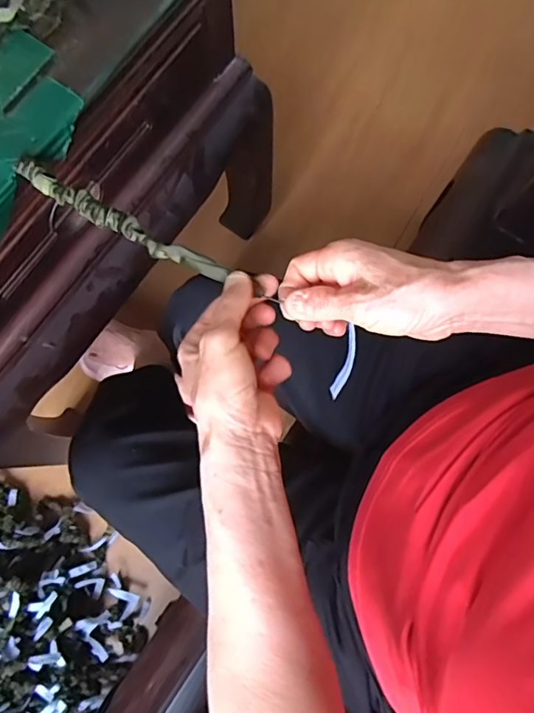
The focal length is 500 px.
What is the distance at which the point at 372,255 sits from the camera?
315 millimetres

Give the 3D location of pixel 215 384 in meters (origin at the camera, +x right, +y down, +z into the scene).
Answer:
(-0.031, 0.017, 0.301)

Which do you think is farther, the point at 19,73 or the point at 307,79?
the point at 307,79

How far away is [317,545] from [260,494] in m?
0.162

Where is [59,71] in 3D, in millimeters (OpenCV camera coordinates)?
(-170, -233, 412)

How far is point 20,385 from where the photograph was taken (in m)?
0.574

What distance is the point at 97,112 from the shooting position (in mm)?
445

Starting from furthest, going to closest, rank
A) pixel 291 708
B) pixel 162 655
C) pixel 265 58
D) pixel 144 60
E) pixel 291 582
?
pixel 265 58, pixel 162 655, pixel 144 60, pixel 291 582, pixel 291 708

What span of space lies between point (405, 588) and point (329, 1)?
4.091ft

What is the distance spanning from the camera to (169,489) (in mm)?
465

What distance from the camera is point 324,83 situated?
1.212 metres

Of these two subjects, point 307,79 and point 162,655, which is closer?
point 162,655

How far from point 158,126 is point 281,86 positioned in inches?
30.72

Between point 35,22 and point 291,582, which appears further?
point 35,22

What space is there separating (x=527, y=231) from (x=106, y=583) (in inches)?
33.66

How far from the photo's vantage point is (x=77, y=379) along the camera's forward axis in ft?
3.052

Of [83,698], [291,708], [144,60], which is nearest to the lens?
[291,708]

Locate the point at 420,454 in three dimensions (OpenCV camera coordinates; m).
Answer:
(0.111, 0.071, 0.363)

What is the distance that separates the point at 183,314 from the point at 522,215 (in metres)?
0.399

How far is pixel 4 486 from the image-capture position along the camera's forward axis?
0.901m

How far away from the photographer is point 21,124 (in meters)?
0.401

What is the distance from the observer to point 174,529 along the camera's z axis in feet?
1.512

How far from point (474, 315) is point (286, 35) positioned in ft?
3.630
